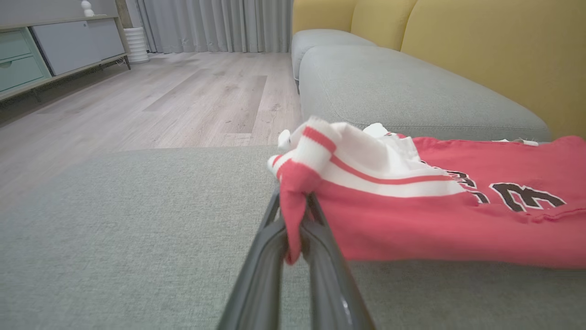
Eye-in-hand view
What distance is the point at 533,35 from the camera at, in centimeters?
58.2 cm

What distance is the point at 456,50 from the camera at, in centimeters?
88.0 cm

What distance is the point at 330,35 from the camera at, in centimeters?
178.7 cm

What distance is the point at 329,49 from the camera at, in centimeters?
112.4 cm

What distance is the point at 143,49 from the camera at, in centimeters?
251.6 cm

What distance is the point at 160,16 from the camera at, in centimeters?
290.0 cm

